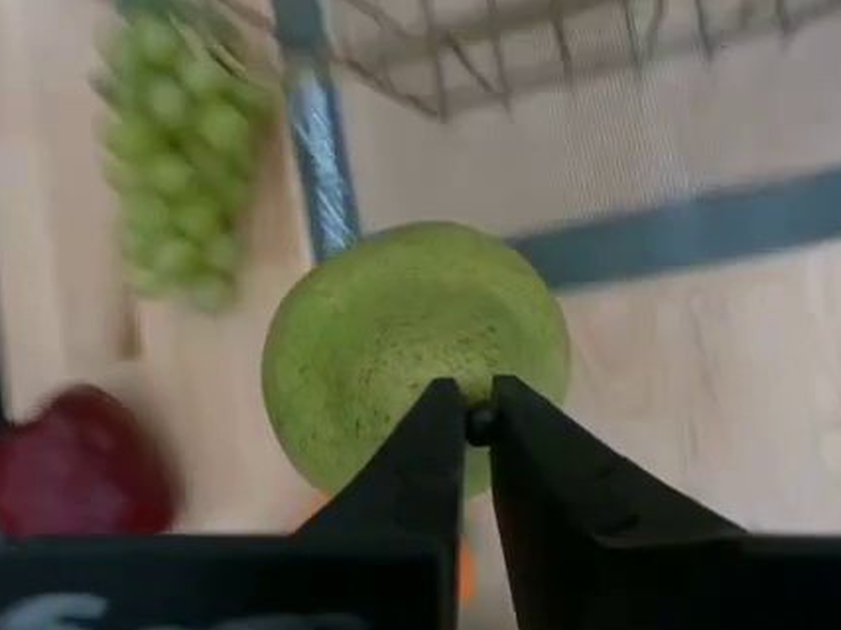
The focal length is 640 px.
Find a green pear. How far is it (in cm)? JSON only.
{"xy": [406, 337], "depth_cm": 13.5}
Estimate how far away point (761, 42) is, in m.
0.23
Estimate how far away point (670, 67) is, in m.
0.24
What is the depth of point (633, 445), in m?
0.24
